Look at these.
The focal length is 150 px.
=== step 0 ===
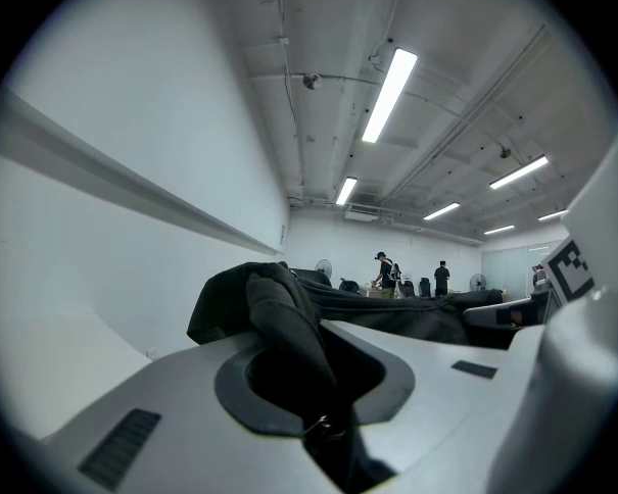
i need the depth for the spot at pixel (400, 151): 7.8 feet
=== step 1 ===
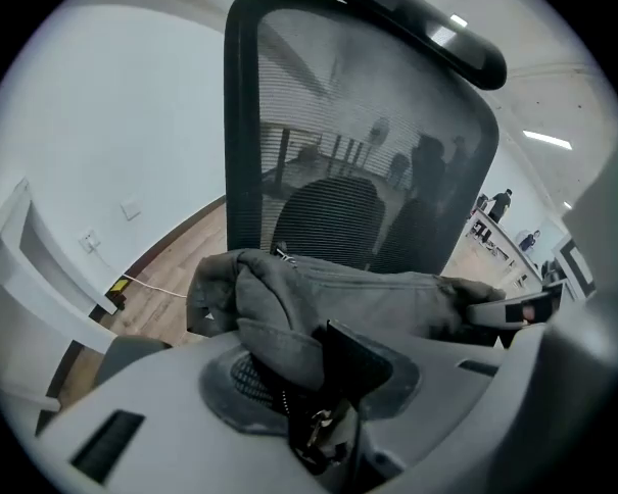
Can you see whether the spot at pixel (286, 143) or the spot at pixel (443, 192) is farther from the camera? the spot at pixel (443, 192)
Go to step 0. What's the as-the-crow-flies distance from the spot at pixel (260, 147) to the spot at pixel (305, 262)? 10.9 feet
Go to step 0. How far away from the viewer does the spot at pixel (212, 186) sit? 3.6 feet
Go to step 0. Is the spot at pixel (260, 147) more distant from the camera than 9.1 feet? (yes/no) no
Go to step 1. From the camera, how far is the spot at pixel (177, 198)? 2.5 feet
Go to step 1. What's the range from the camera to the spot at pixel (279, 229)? 0.6 feet
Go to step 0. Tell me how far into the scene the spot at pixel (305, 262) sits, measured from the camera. 14.9 feet
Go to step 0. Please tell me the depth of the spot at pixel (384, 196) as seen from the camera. 13.0 feet
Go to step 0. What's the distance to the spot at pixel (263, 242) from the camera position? 8.4 feet
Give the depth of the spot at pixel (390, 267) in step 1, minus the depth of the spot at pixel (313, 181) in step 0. -10.8 feet
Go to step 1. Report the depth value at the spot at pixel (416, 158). 0.6 feet
